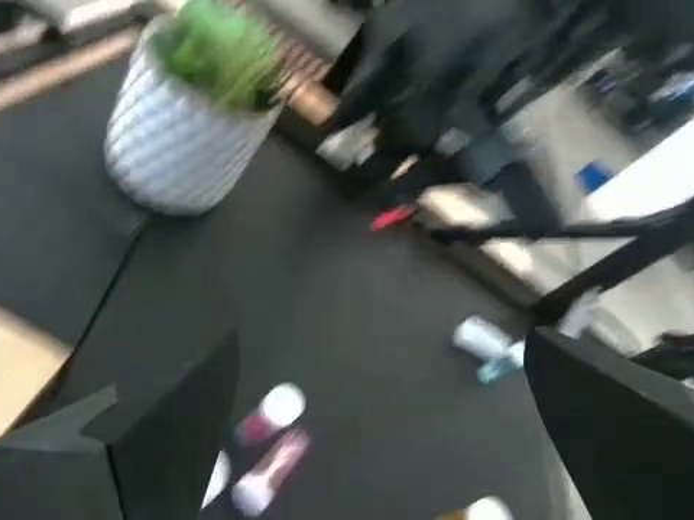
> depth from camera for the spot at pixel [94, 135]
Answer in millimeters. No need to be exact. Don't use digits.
Four hundred forty-nine millimetres.
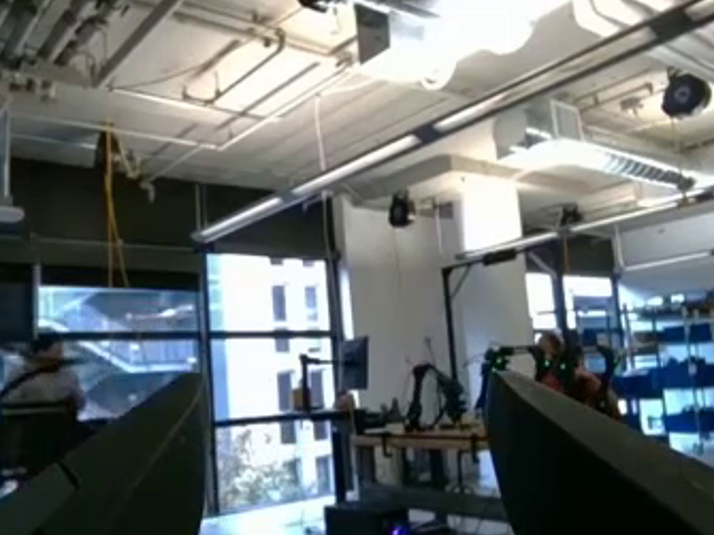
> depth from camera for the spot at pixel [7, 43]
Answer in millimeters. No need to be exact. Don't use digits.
Two thousand eight hundred forty-six millimetres.
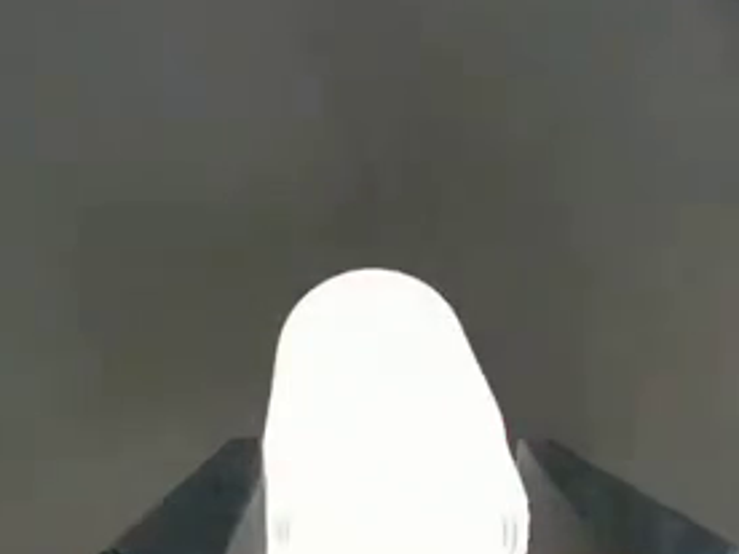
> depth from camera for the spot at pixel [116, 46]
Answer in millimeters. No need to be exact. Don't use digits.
One hundred eighty-four millimetres.
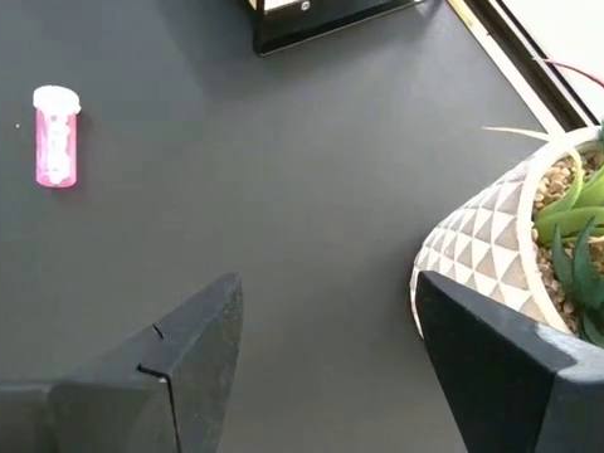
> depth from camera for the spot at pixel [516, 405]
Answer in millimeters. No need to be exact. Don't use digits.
Sixty-six millimetres.
